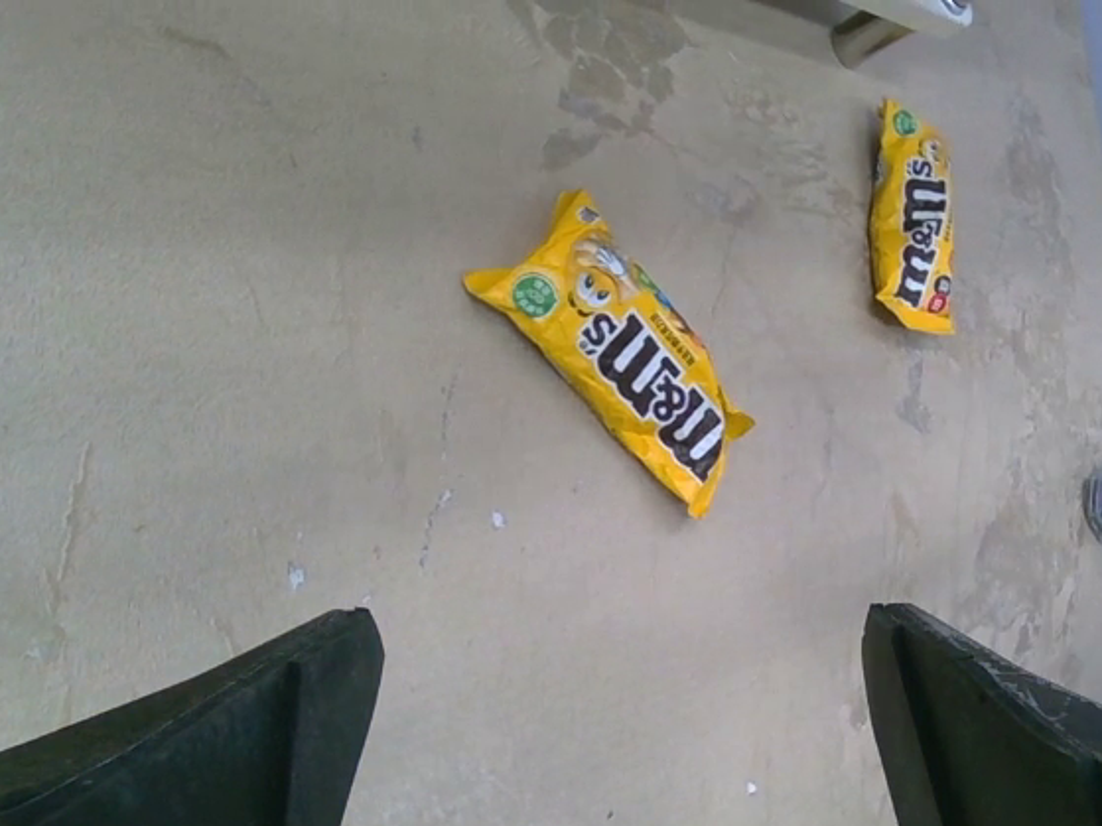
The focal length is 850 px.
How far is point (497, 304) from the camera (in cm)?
29.8
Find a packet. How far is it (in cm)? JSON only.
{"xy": [582, 300], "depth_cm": 30.6}
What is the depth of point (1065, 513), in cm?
58.1
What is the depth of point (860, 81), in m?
0.477
